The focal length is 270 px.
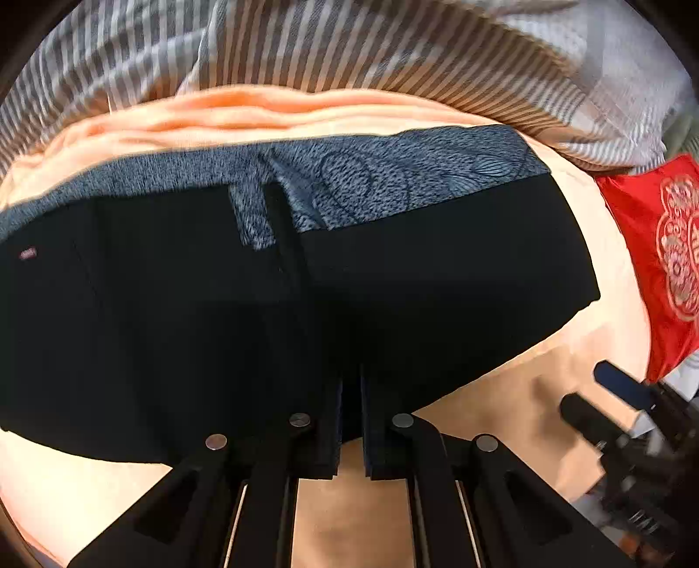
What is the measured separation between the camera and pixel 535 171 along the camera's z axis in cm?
15.4

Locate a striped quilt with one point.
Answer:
[350,48]

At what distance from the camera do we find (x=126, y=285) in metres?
0.116

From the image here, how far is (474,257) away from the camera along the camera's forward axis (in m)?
0.137

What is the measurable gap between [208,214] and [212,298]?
0.178ft

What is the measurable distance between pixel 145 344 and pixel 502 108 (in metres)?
0.375

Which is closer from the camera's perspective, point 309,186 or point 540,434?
point 309,186

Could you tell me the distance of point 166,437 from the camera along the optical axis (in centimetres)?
10.4

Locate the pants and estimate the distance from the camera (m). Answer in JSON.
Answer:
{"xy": [271, 315], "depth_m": 0.129}

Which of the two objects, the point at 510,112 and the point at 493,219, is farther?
the point at 510,112

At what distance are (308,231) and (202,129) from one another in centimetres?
14.2

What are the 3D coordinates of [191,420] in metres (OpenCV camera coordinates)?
(-0.082, 0.063, 0.110)

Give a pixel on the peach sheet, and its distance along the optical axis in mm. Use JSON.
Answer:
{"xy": [546, 393], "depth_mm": 166}

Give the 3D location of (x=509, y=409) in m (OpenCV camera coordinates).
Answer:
(0.113, 0.080, 0.156)

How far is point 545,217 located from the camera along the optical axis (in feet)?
0.485

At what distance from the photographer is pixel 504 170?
0.480 feet

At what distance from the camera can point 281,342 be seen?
0.417 feet

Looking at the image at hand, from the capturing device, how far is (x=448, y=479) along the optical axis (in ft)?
0.167

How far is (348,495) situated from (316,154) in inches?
7.75

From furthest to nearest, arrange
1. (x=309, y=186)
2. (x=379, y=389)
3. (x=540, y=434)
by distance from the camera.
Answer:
(x=540, y=434)
(x=309, y=186)
(x=379, y=389)

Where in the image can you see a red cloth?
[655, 262]
